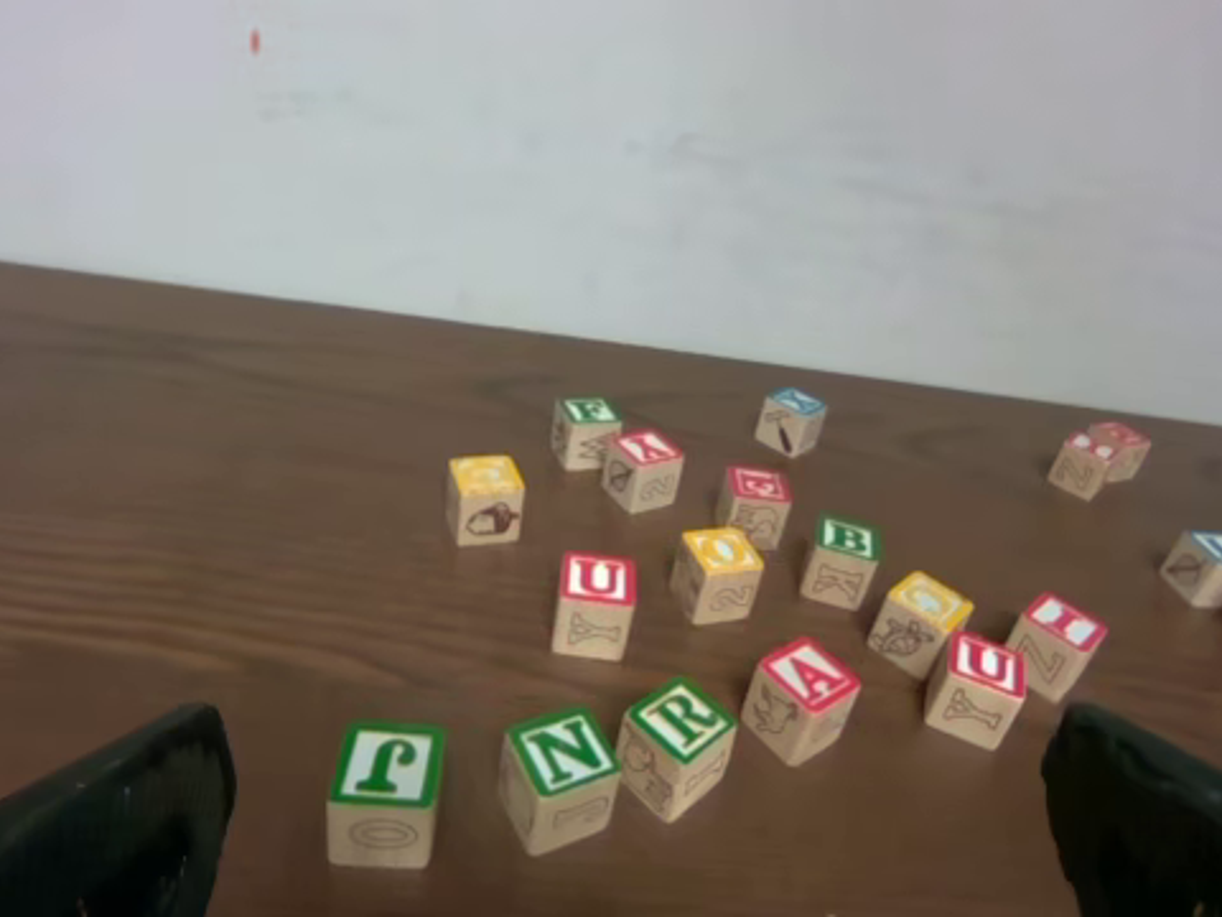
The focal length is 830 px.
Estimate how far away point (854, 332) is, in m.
0.631
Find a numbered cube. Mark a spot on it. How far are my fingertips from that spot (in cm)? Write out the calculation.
Where the fingertips would meet: at (625, 753), depth ≈ 9.5 cm
Numbered cube: at (390, 765), depth ≈ 24.6 cm
Forward = object depth − fingertip depth = 24.6 − 9.5 = 15.1 cm
Right of the fingertips ≈ -7.1 cm
Down from the fingertips ≈ 5.7 cm
Distance = √(forward² + right² + down²) = √(15.1² + (-7.1)² + 5.7²) = 17.6 cm
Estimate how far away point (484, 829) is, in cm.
26.6
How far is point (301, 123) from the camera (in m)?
0.533
